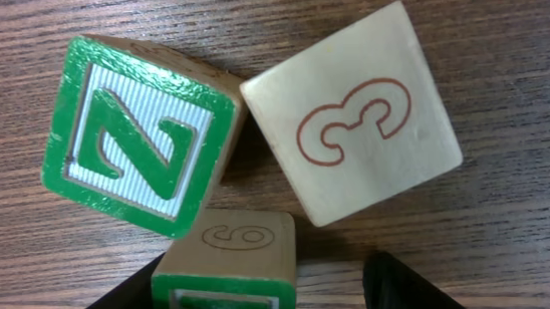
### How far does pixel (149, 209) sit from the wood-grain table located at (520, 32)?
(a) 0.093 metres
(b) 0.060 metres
a

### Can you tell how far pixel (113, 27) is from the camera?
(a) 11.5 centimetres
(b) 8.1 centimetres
b

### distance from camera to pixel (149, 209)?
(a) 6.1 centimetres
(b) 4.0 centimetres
a

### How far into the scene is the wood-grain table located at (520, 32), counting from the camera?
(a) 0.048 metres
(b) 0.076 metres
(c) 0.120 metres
b

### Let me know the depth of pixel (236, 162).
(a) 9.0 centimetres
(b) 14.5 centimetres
a

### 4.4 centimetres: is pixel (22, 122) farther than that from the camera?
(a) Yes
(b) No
a

